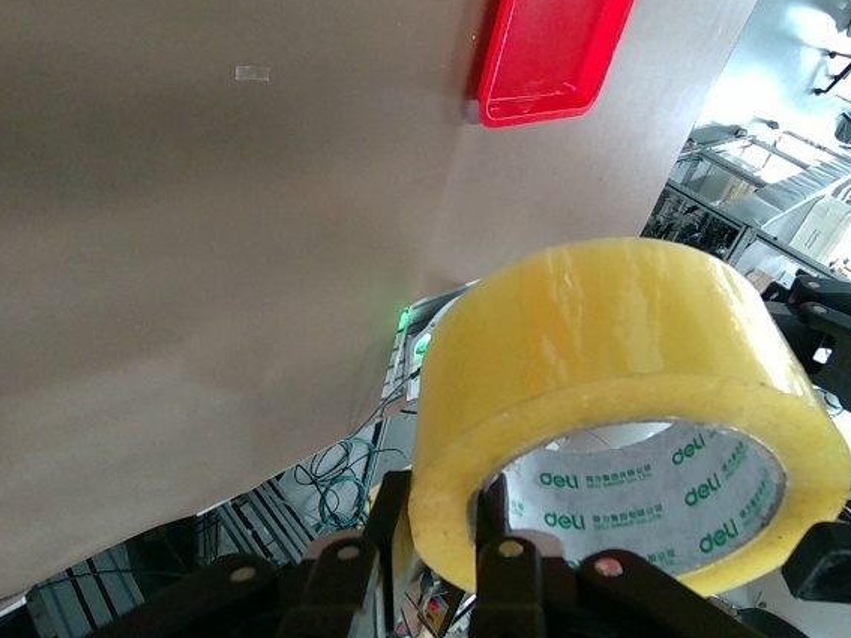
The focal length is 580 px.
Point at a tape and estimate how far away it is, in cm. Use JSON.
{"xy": [619, 374], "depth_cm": 11.4}
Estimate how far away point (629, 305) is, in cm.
12.6
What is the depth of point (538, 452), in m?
0.200
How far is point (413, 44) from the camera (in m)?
0.619
